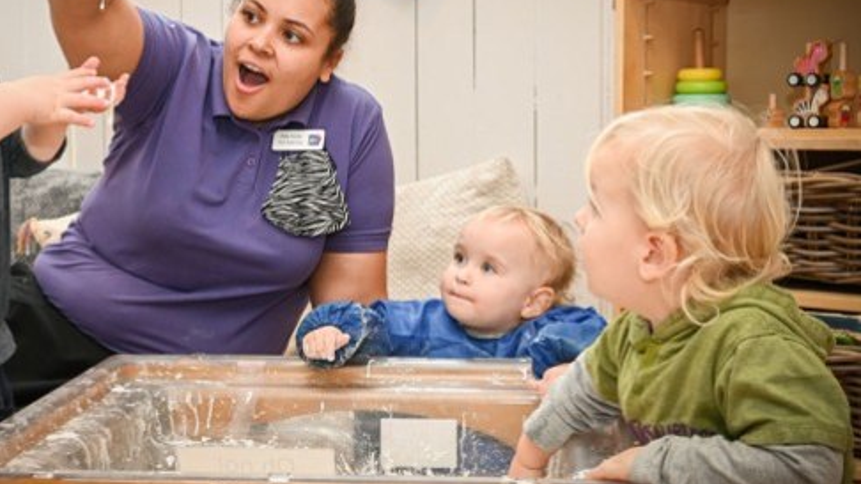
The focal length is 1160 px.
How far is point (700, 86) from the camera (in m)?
2.059
